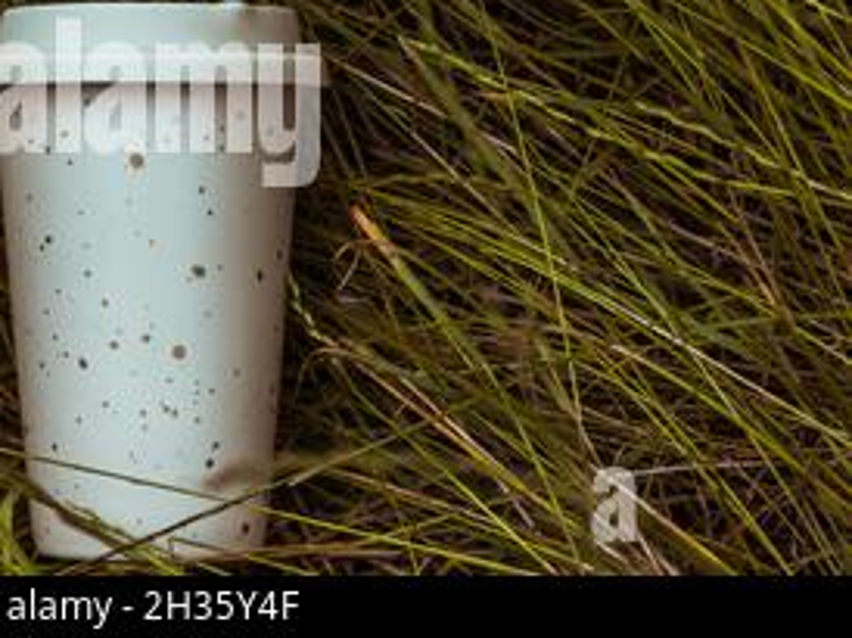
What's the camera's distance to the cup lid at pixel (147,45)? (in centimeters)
The cup lid at pixel (147,45) sits about 86.9 centimeters away.
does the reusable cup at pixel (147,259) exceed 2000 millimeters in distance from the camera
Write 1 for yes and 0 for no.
0
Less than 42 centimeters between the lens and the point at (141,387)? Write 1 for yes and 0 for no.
0
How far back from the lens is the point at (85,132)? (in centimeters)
87.8 centimeters from the camera.
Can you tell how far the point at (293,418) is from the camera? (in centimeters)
It's roughly 94.0 centimeters from the lens.
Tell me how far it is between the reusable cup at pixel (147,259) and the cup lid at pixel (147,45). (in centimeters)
About 5.7 centimeters, straight-line.
